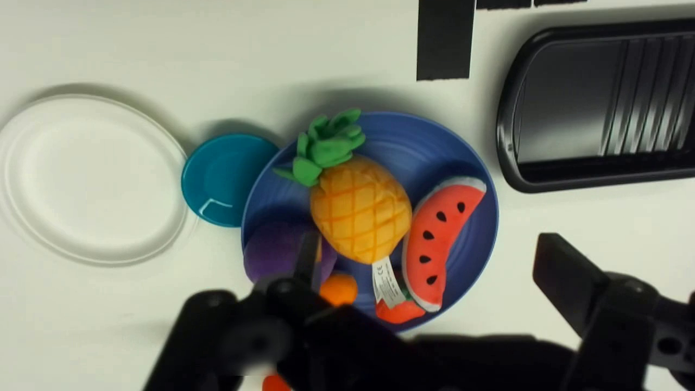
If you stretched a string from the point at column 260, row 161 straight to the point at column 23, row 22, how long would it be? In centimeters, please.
About 21.8 centimeters.
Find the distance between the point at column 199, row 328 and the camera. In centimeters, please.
About 9.7 centimeters.
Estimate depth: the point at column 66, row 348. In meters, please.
About 0.447 meters.
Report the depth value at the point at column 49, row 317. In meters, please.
About 0.429 meters.
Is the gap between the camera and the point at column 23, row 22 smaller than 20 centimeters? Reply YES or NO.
NO.
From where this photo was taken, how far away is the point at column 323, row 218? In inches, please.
About 13.0 inches.
